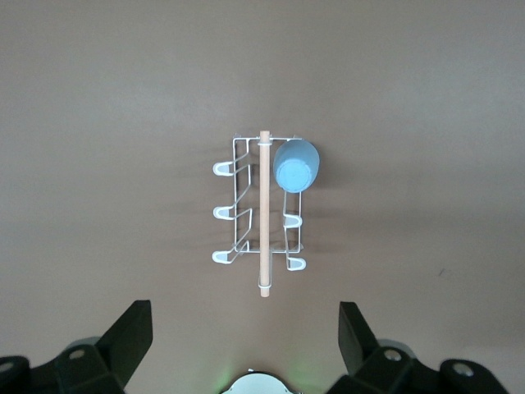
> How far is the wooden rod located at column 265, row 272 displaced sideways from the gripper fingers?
Right 1.0cm.
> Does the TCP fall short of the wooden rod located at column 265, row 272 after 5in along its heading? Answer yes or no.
Yes.
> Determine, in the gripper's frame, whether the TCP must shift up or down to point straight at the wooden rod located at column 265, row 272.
Down.
